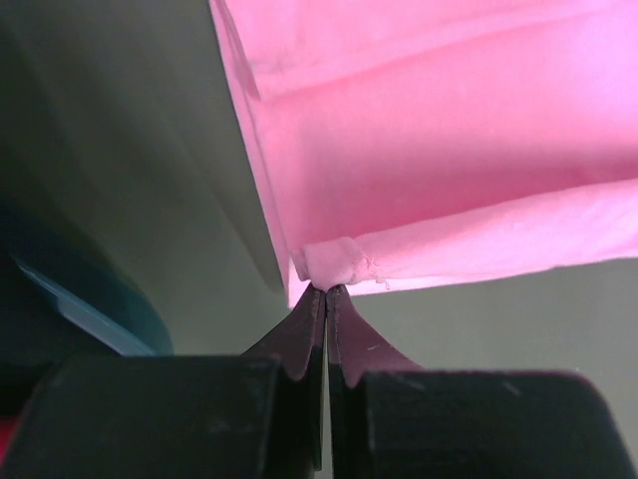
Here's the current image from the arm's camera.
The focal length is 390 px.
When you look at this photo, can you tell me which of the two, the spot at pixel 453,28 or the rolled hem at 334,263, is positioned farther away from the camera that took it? the spot at pixel 453,28
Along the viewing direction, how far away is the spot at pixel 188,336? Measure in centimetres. ~24.3cm
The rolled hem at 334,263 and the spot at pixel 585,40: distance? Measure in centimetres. ~17.5cm
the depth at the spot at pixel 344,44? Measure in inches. ~7.2in
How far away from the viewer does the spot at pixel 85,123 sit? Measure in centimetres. ~18.8cm
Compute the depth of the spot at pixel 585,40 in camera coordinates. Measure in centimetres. ~19.3cm
